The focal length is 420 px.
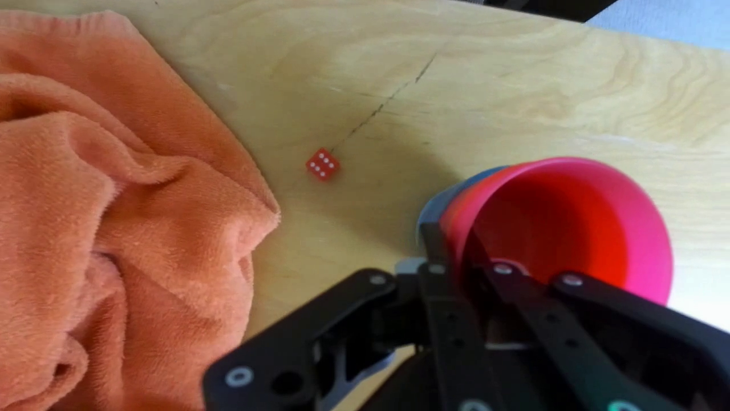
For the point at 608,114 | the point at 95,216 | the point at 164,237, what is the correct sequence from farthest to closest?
the point at 608,114 → the point at 164,237 → the point at 95,216

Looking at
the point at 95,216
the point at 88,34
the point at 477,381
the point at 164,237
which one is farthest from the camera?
the point at 88,34

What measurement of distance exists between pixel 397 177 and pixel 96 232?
16.3 cm

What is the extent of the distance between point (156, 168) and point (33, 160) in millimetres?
53

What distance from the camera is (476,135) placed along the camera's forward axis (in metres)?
0.261

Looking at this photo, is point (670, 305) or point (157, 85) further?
point (670, 305)

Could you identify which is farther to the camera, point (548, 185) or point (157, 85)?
point (157, 85)

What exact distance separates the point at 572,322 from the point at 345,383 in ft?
0.189

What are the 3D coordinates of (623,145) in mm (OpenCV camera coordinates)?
(162, -39, 266)

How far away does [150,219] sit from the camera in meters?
0.213

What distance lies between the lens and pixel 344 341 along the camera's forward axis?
4.08 inches

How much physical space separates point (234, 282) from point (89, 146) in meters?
0.095

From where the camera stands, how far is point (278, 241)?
0.841ft

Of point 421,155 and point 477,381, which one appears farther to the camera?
point 421,155

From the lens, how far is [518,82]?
0.856ft

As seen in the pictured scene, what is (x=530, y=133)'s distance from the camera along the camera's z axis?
263 millimetres

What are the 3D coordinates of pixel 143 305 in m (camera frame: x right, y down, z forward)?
(-0.121, 0.053, 0.226)

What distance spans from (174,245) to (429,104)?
0.166 metres

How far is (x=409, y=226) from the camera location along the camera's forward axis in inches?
10.26

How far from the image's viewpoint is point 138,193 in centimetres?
22.3

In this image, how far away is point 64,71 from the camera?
23.6cm

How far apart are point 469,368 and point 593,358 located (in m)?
0.026

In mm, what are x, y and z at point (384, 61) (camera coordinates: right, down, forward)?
(10, -89, 256)
